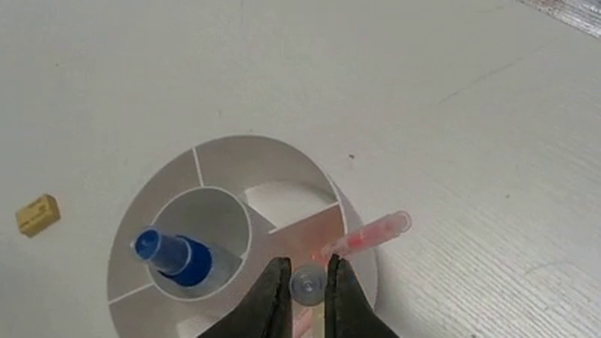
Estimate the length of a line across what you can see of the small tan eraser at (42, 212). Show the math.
Actual span ~ 3.8 cm
Opposite edges: (18, 228), (56, 203)
Span in pixels = sqrt((56 - 18)**2 + (228 - 203)**2) = 45 px
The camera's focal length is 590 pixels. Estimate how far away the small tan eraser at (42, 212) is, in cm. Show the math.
Distance from the camera = focal length * actual span / span in pixels = 590 * 3.8 / 45 = 49.8 cm
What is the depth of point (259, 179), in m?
0.40
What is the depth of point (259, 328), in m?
0.10
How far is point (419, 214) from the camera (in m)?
0.40
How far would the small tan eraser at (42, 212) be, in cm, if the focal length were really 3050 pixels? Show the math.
Distance from the camera = focal length * actual span / span in pixels = 3050 * 3.8 / 45 = 257.6 cm
